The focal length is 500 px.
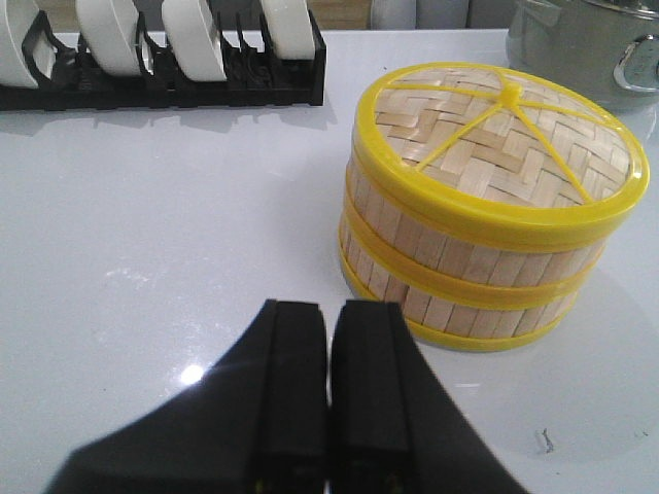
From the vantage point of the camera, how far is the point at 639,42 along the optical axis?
2.026ft

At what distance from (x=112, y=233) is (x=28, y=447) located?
0.641ft

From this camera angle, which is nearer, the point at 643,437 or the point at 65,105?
the point at 643,437

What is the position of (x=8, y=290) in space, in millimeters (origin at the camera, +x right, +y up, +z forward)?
(-260, -54, 412)

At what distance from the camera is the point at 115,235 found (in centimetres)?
46.7

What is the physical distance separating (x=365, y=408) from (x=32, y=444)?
33.9 cm

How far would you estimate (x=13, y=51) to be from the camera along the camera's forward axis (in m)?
0.550

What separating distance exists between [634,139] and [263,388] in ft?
1.328

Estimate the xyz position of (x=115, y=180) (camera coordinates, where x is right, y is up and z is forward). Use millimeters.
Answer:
(-222, 45, 525)

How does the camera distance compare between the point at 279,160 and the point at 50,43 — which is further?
the point at 50,43

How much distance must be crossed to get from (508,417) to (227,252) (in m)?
0.269

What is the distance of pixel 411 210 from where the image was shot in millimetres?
344

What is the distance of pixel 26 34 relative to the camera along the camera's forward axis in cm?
57.8

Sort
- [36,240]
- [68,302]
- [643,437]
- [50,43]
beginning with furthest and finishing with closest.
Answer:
[50,43], [36,240], [68,302], [643,437]

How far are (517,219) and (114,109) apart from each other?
19.87 inches

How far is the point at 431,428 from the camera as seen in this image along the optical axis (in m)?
0.075

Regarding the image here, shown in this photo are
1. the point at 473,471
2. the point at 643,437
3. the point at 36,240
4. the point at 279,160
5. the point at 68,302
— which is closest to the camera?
the point at 473,471

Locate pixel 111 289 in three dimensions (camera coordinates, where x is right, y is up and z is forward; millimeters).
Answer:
(-181, -54, 422)

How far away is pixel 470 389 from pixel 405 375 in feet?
1.067

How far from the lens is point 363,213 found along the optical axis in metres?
0.394

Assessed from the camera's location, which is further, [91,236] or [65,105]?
[65,105]

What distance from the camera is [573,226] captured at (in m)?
0.319

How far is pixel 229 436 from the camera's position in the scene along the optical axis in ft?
0.226
